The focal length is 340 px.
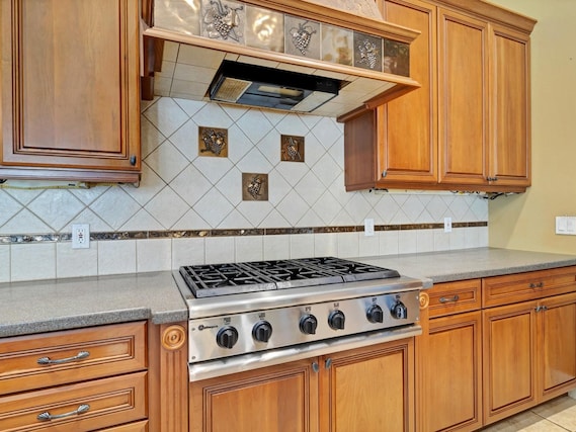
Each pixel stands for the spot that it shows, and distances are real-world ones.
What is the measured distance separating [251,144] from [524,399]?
213 centimetres

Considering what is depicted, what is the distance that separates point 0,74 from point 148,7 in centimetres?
58

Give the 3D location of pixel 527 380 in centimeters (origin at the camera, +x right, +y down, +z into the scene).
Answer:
(138, 95, 199)

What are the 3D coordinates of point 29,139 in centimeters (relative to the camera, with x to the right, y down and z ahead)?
(-94, -28, 119)

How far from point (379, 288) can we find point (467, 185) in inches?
48.2

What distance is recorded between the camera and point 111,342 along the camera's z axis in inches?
41.0

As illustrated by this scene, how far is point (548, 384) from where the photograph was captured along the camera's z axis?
2.07 metres

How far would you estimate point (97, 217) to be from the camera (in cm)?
157

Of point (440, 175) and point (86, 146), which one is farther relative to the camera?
point (440, 175)

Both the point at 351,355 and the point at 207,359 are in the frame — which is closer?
the point at 207,359

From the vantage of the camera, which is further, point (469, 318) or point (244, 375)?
point (469, 318)

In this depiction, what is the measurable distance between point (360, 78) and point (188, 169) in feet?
3.14

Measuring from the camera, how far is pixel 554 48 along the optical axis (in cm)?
236

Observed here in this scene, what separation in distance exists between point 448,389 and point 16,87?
2267 millimetres

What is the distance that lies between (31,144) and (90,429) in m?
1.00

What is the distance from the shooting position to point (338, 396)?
1363 millimetres

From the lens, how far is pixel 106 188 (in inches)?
62.7

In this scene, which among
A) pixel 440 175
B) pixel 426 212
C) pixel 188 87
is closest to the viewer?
pixel 188 87

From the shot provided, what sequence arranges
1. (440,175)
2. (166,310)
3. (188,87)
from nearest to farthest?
(166,310) → (188,87) → (440,175)

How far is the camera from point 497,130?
2310 millimetres

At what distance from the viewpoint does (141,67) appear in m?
1.34

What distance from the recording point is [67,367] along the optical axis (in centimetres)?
99

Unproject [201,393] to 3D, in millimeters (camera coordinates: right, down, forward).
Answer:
(-294, 603, 1133)
